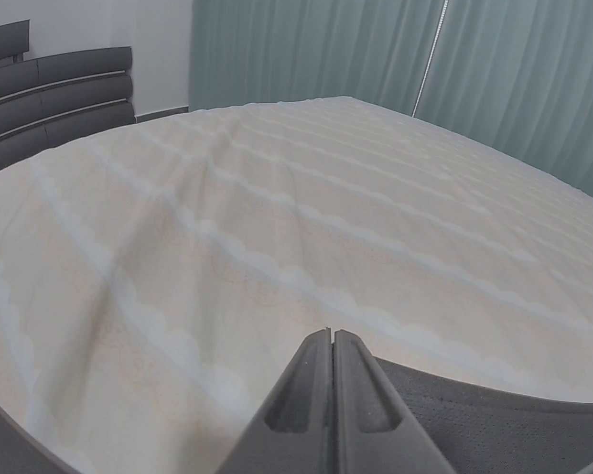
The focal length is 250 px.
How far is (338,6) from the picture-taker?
940mm

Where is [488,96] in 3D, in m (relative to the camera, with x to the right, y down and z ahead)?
(0.882, -0.643, 0.825)

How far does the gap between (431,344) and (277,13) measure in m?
1.675

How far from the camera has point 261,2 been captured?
43.35 inches

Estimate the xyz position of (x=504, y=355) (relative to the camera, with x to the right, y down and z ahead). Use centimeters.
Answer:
(13.1, 8.3, 12.1)

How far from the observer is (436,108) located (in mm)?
983

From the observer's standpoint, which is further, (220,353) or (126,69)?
(126,69)

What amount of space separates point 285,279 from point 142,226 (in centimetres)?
11.8

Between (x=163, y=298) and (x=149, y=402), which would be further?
(x=163, y=298)

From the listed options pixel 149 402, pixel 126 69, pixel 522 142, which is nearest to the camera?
pixel 149 402

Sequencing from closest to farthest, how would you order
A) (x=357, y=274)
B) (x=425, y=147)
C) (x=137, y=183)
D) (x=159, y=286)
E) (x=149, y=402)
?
(x=149, y=402) < (x=159, y=286) < (x=357, y=274) < (x=137, y=183) < (x=425, y=147)

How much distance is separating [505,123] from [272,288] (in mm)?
1331

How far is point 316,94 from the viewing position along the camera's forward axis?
1261 millimetres

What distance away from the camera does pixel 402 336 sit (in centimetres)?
13.5

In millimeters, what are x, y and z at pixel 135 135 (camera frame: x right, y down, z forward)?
(-237, -139, 312)

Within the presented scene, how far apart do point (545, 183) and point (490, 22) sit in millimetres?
821

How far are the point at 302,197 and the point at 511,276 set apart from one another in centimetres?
21.7

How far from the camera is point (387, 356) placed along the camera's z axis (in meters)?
0.125

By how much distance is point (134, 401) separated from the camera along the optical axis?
92mm

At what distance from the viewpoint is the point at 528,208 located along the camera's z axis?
318mm

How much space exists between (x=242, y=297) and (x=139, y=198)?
14.2 centimetres

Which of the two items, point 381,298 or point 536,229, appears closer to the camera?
point 381,298

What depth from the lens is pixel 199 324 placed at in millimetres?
129
